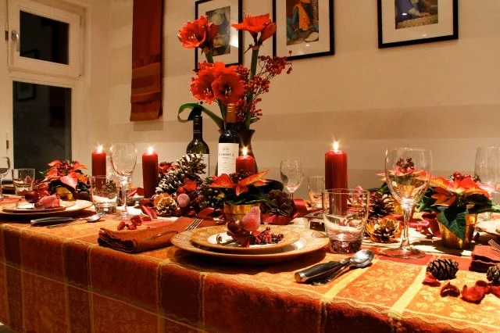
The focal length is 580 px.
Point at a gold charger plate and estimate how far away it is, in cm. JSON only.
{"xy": [275, 256], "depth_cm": 108.6}
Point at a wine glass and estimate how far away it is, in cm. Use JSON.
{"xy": [407, 188], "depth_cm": 121.1}
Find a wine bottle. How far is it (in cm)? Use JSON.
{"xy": [228, 144], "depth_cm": 171.6}
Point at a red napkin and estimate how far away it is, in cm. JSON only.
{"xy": [141, 234], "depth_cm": 126.4}
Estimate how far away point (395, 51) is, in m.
2.73
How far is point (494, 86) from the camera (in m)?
2.48
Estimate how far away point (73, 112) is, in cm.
413.0
